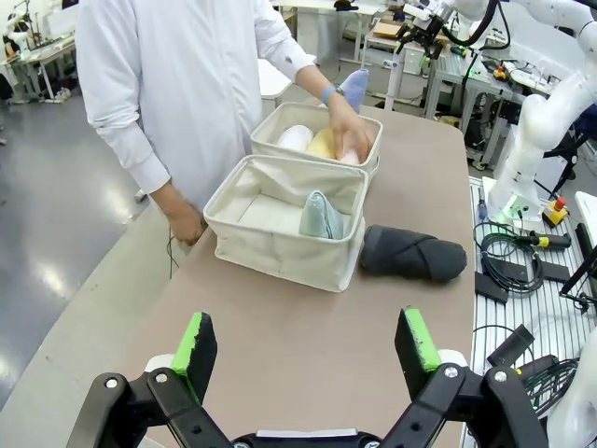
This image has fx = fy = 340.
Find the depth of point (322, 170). Around 70.2 centimeters.
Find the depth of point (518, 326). Around 71.8 centimeters.
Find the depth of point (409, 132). Around 105.1 centimeters.
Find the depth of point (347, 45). Around 434.5 centimeters.
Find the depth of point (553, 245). Around 87.3 centimeters.
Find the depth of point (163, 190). Around 73.0 centimeters.
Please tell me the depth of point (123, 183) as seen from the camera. Around 227.3 centimeters.
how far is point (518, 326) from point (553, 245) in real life Around 36.1 centimeters.
